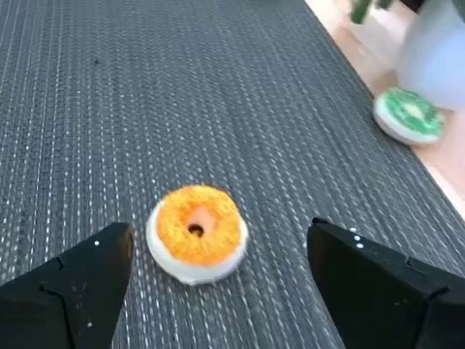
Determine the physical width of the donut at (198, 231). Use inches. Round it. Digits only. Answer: 2
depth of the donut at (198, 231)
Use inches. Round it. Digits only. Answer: 6
